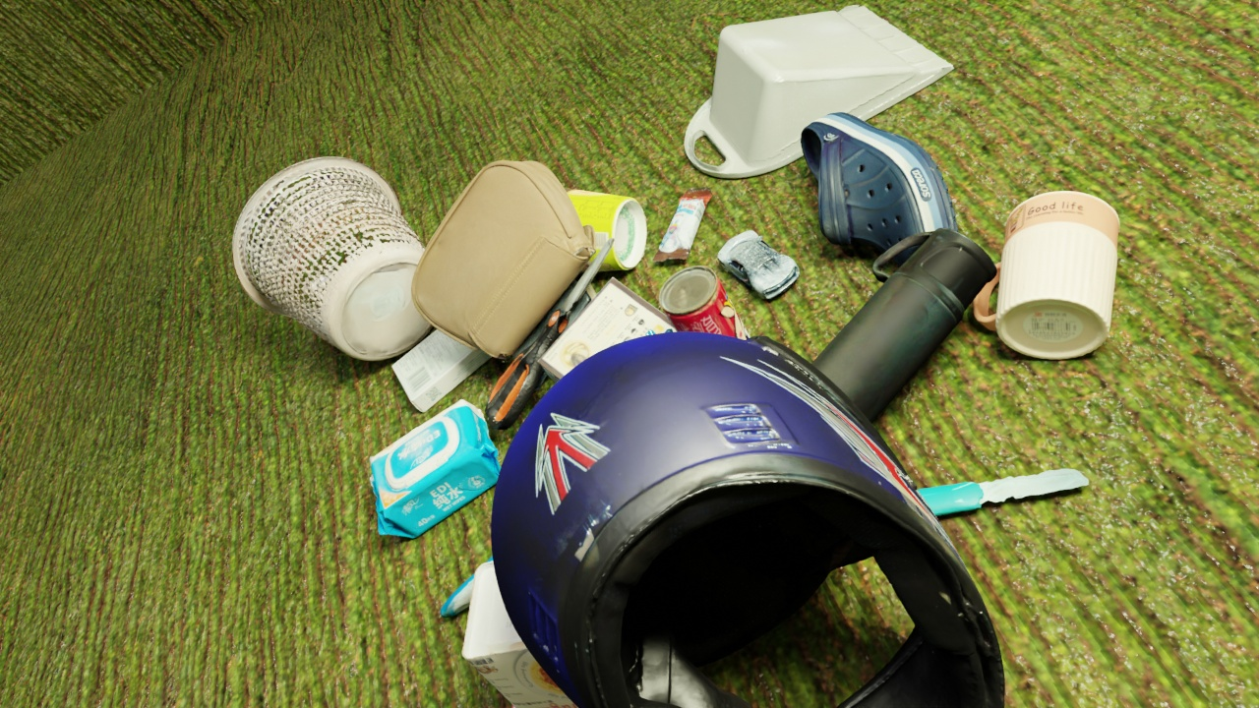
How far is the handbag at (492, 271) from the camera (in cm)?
94.9
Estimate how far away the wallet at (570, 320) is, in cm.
97.2
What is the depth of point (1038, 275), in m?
0.673
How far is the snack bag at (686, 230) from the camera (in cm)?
100.1
